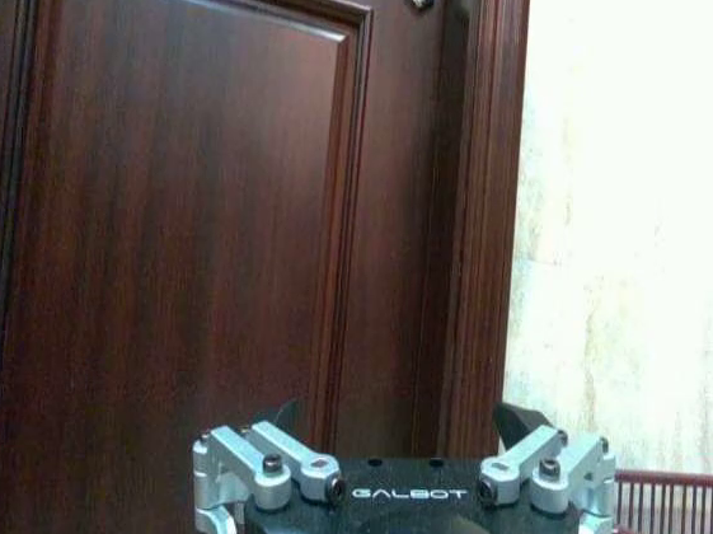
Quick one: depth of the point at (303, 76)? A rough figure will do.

About 608 mm.

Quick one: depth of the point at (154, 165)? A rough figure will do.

About 570 mm.

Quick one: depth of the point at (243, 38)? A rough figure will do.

About 594 mm.

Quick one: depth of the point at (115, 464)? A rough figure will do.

About 555 mm.

